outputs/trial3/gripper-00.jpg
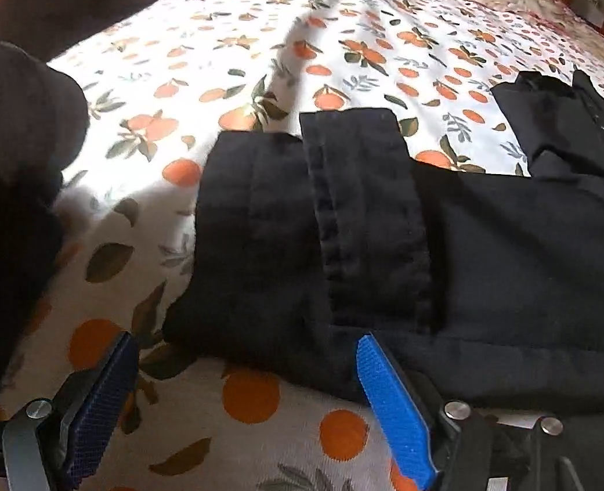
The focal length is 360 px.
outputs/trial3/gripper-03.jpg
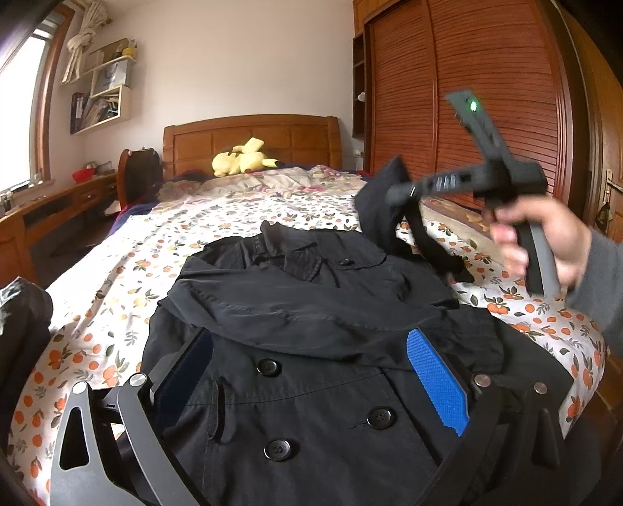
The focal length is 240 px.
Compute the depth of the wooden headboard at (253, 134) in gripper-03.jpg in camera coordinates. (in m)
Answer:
Looking through the camera, the wooden headboard at (253, 134) in gripper-03.jpg is about 1.688 meters away.
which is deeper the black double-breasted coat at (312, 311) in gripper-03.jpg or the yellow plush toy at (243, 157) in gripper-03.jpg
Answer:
Of the two, the black double-breasted coat at (312, 311) in gripper-03.jpg and the yellow plush toy at (243, 157) in gripper-03.jpg, the farther is the yellow plush toy.
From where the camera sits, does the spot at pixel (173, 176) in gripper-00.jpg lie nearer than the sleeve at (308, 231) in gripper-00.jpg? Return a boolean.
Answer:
False
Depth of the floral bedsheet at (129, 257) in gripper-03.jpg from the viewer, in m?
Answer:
The camera sees the floral bedsheet at (129, 257) in gripper-03.jpg at a depth of 0.491 meters.
